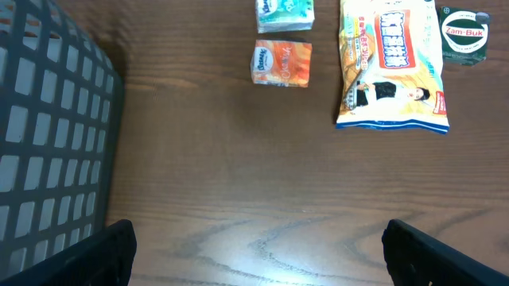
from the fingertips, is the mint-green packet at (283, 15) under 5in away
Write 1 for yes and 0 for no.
0

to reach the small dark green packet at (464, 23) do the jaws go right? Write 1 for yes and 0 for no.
1

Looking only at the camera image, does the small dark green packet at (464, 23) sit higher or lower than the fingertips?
higher

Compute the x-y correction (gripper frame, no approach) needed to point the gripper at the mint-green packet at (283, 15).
3.4cm to the right, 7.4cm up

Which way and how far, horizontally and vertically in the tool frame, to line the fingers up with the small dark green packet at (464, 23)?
26.1cm to the right, 6.6cm up

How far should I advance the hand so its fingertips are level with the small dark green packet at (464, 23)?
28.6cm

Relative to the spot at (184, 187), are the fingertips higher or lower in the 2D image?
lower

